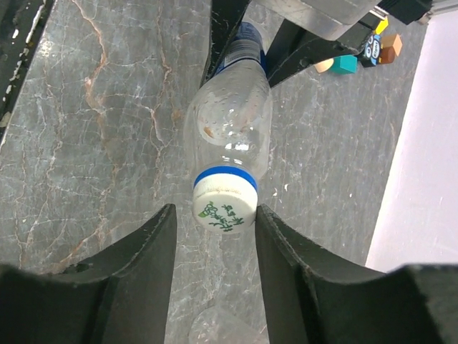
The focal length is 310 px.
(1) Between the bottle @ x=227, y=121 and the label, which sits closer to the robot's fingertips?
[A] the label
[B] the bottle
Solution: [B]
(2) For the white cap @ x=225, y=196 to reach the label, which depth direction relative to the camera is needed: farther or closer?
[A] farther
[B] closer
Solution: [A]
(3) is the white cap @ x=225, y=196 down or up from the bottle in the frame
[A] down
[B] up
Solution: [A]
